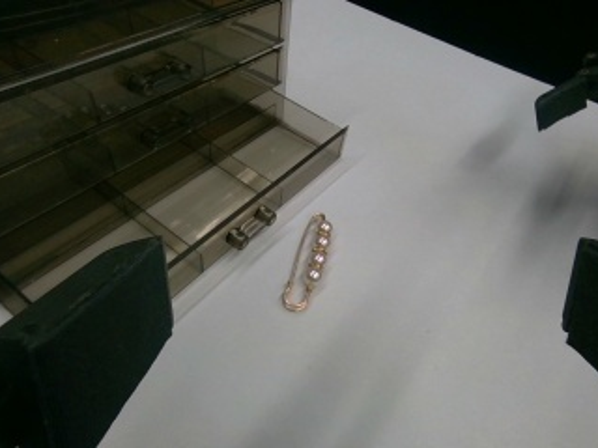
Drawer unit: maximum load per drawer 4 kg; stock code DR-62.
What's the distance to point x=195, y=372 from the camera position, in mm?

approx. 205 mm

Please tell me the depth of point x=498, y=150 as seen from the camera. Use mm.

approx. 355 mm

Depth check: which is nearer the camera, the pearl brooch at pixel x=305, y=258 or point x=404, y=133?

the pearl brooch at pixel x=305, y=258

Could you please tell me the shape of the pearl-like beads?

Round

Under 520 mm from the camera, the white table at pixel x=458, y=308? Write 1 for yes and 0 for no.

1

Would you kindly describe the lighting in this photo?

Rather dim, with soft shadows

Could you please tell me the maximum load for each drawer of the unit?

The maximum load for each drawer is 4 kg.

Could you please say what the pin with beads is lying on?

The white table surface

